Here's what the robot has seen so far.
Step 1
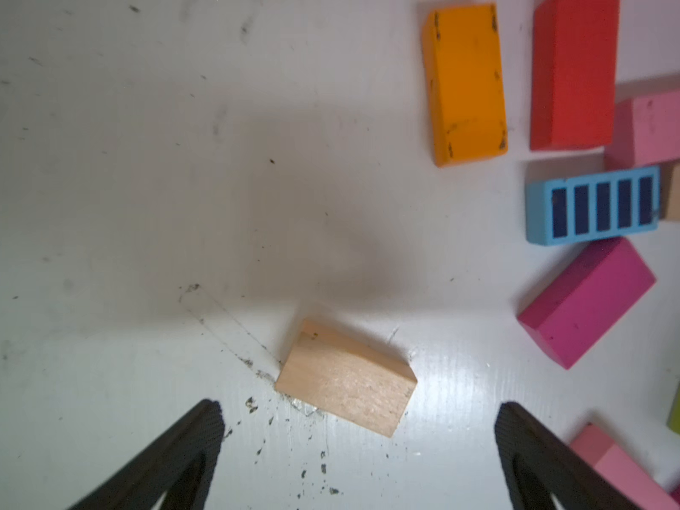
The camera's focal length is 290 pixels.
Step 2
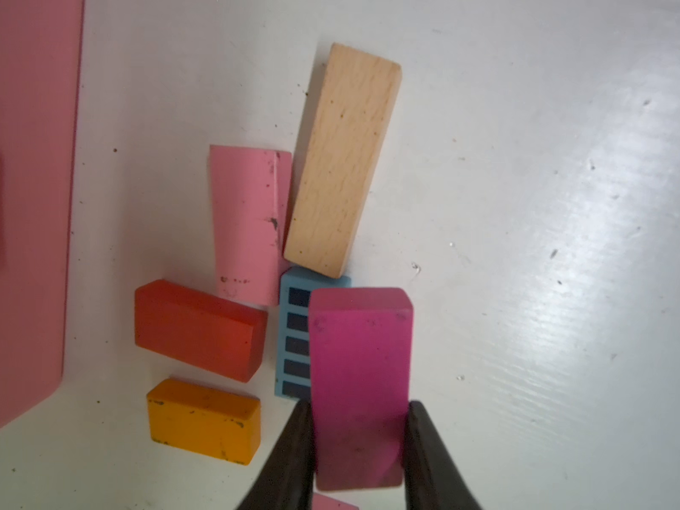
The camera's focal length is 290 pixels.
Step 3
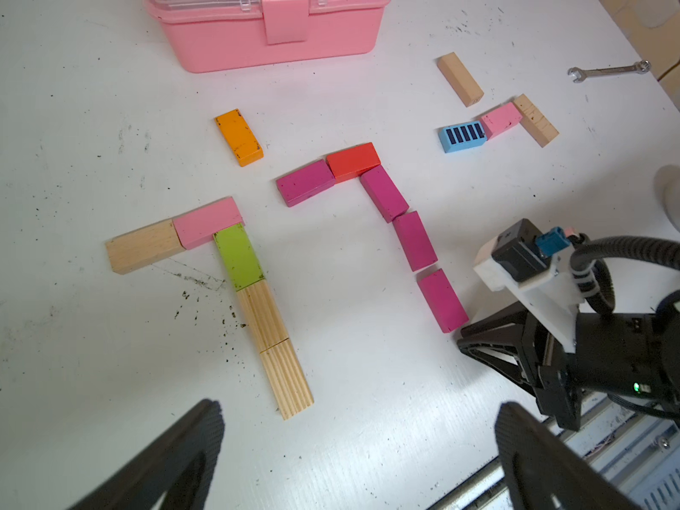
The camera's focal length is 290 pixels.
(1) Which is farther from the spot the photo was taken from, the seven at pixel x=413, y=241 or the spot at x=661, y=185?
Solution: The spot at x=661, y=185.
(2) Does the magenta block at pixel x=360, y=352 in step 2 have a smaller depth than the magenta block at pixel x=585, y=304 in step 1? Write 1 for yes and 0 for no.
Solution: 1
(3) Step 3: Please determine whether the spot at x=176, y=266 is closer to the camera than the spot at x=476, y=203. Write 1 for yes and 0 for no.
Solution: 1
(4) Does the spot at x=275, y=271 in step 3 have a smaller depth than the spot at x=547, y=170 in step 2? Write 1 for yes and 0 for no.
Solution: 0
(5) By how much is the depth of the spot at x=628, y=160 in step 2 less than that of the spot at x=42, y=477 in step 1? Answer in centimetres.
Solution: 5.4 cm.
